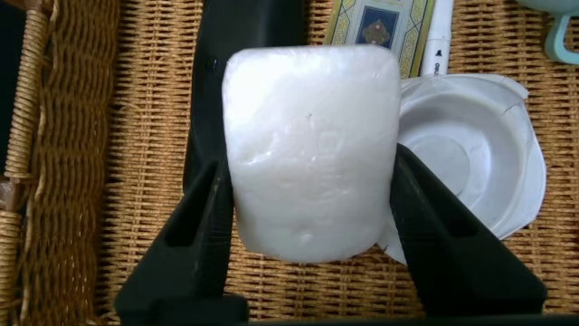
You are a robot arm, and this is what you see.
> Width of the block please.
I'd put it at 6.0 cm.
